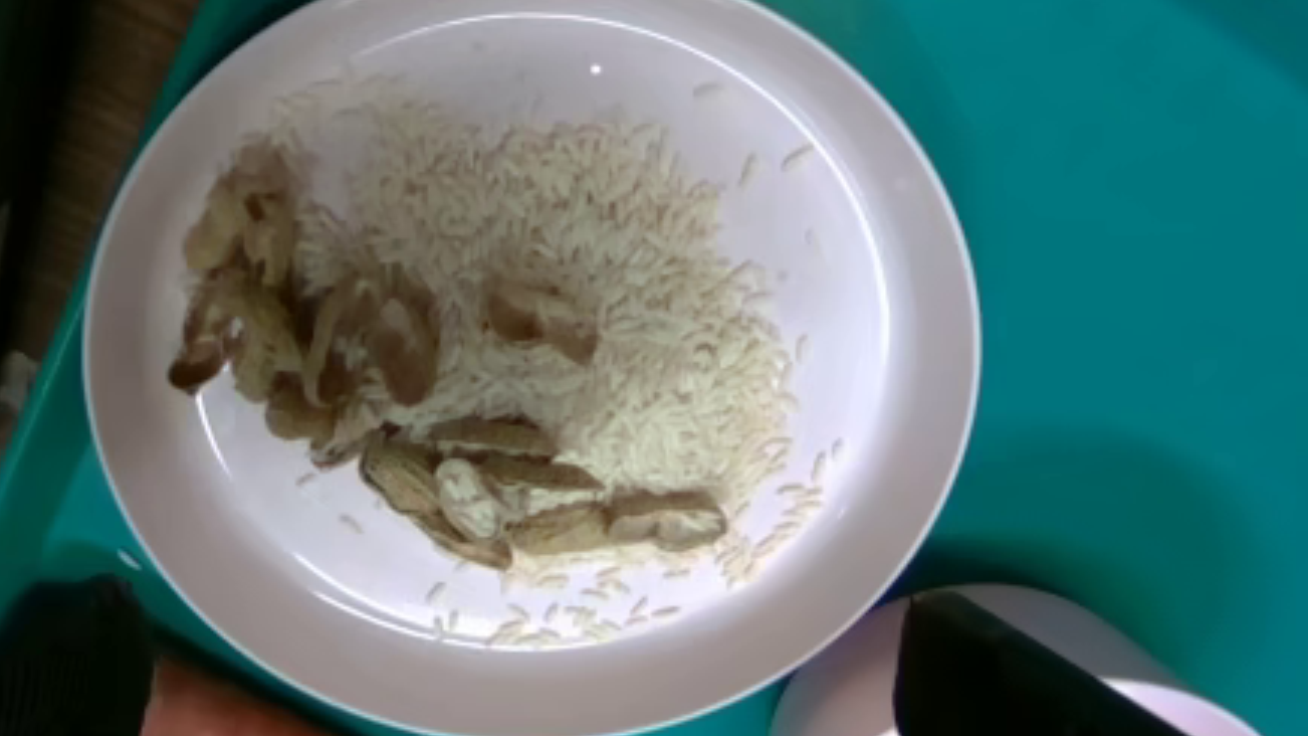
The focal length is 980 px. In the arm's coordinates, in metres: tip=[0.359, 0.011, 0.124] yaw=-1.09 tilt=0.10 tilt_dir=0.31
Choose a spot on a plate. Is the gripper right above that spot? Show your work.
Plate: pixel (528, 37)
Going straight down, the gripper lands at: (514, 259)
Error right in the picture: about 0.003 m
Error up in the picture: about 0.044 m
Picture right, in the arm's axes = (cos(yaw), sin(yaw)) = (cos(-1.09), sin(-1.09)) = (0.462, -0.887)
Picture up, in the arm's axes = (-sin(yaw), cos(yaw)) = (0.887, 0.462)
Move = error right * picture right + error up * picture up = 0.003 * (0.462, -0.887) + 0.044 * (0.887, 0.462) = (0.040, 0.018) m
Target = tip + move = (0.359, 0.011) + (0.040, 0.018) = (0.399, 0.029) m
Distance to move = sqrt(0.040^2 + 0.018^2) = 0.044 m
Lined up (within 0.02 m)? 0.044 >= 0.02, so no
